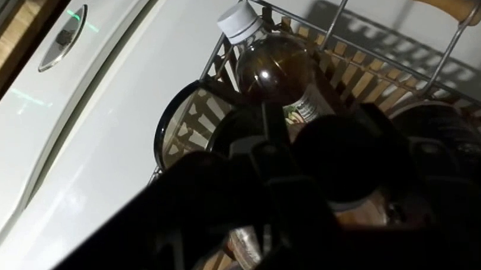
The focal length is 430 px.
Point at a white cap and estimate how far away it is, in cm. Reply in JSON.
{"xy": [240, 22], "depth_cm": 33.2}
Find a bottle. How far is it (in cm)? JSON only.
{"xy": [277, 69], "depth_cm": 33.8}
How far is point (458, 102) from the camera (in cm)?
43.7
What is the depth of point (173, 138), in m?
0.33
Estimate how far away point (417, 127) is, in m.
0.33
